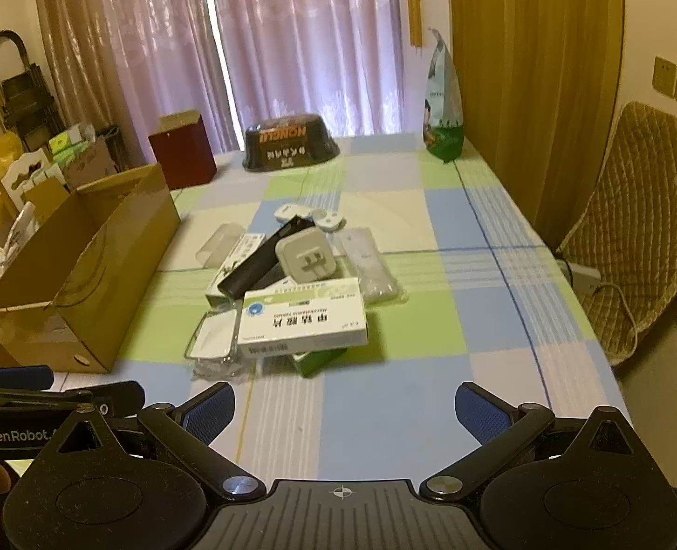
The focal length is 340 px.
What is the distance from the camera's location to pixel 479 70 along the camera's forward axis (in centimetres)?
67.8

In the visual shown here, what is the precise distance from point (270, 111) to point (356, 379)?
61.77 inches

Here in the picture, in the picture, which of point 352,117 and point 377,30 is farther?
point 352,117

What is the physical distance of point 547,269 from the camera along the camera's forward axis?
412mm

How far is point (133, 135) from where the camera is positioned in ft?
5.127

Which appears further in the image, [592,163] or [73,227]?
[592,163]

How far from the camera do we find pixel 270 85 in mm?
1470

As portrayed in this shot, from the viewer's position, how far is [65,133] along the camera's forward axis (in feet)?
3.657

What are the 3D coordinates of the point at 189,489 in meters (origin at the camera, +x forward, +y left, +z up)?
(0.050, 0.027, -0.038)

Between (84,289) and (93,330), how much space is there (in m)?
0.051

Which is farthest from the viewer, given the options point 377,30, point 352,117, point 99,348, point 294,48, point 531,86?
point 352,117

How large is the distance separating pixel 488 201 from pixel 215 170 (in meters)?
0.583

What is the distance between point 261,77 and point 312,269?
1.430 m

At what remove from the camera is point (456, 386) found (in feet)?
1.014

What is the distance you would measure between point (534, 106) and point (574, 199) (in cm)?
34.1

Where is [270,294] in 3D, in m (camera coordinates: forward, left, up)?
(0.352, 0.070, -0.019)

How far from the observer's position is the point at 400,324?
37.5 centimetres

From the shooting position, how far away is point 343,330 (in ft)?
1.011

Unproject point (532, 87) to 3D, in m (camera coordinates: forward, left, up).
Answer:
(0.680, -0.480, 0.478)

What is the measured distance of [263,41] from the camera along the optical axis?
1.315m

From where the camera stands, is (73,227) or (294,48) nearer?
(73,227)

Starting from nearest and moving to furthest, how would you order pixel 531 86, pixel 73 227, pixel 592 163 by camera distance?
pixel 73 227
pixel 531 86
pixel 592 163

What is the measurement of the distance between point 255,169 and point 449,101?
0.419 m
